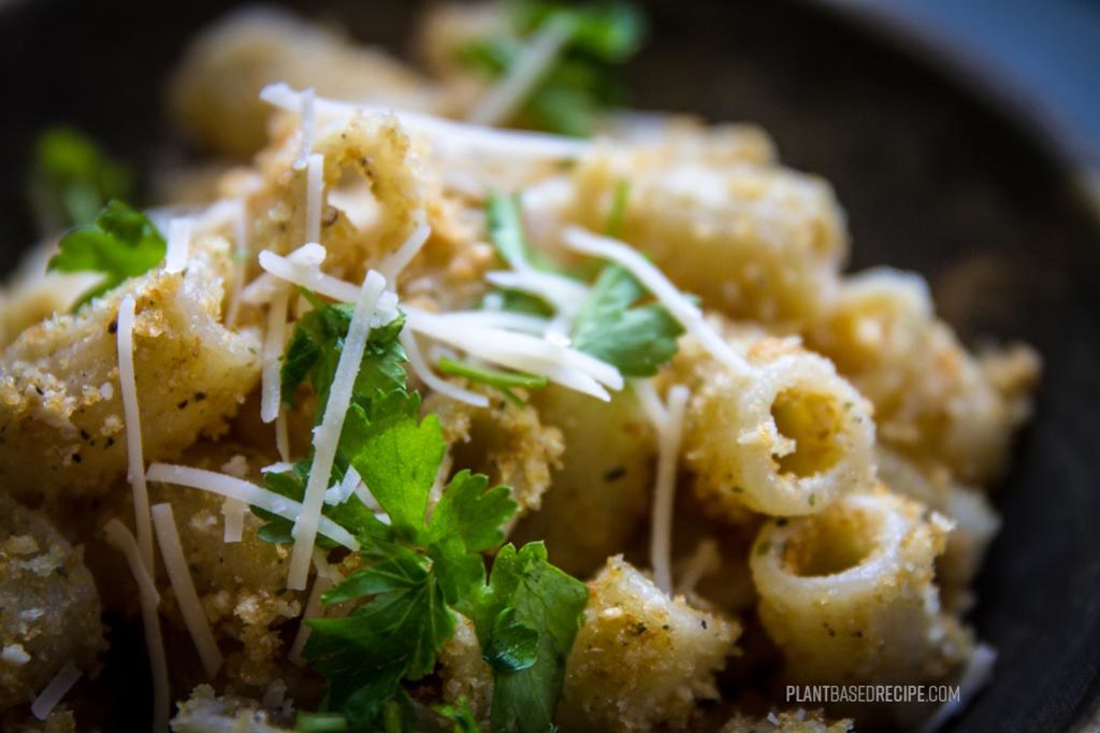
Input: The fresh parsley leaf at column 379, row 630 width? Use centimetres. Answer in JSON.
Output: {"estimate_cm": 1.6}
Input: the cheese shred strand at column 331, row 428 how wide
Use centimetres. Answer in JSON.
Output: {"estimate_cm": 0.2}
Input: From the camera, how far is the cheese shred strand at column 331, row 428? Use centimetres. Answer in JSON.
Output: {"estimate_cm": 16.1}
